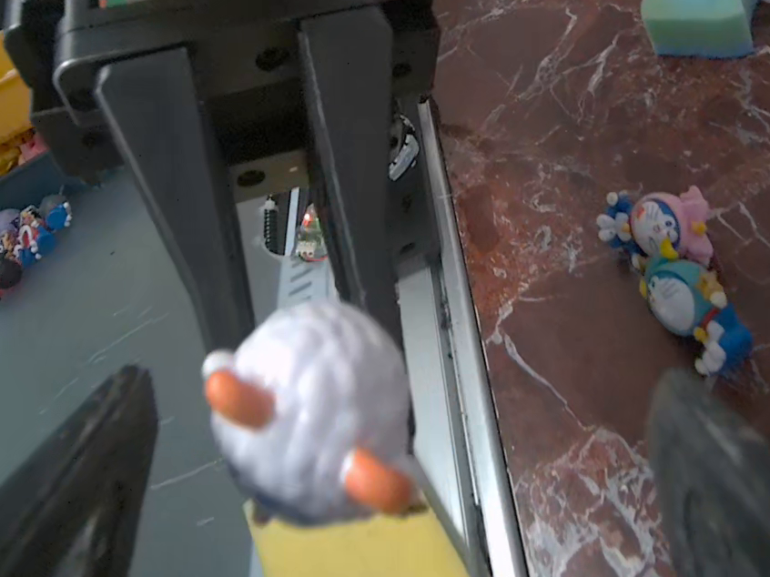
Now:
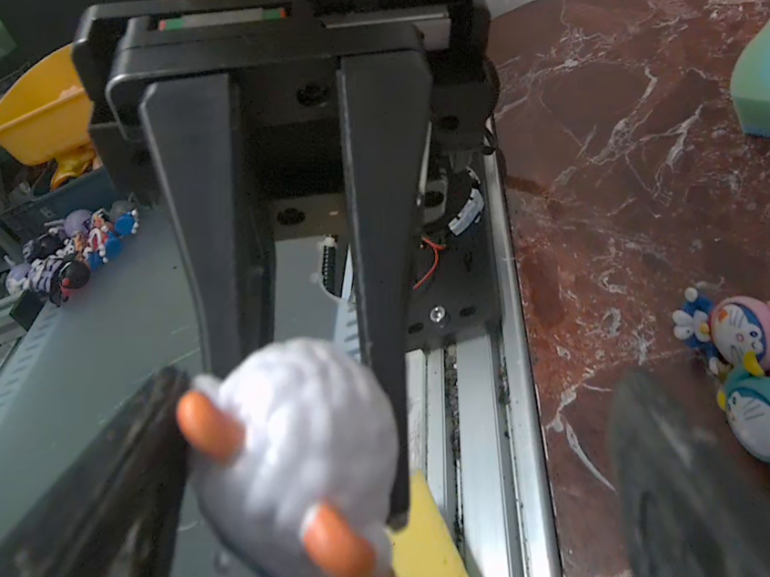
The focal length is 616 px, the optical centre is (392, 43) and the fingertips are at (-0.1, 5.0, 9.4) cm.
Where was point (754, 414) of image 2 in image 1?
[670, 292]
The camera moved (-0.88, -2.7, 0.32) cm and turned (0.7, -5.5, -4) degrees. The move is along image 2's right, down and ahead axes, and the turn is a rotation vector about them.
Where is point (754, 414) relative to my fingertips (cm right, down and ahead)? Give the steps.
Match in image 1: (670, 292)
Lens distortion: small, but non-square pixels can throw off triangulation
Depth by eye ≈ 24.5 cm
Right of the camera ≈ 14.4 cm
Down from the camera ≈ 13.9 cm
From the fingertips = (right, down, depth) - fingertips = (14.4, 13.9, 24.5) - (-0.1, 5.0, 9.4) = (14.5, 8.9, 15.1) cm
Between the fingers? no
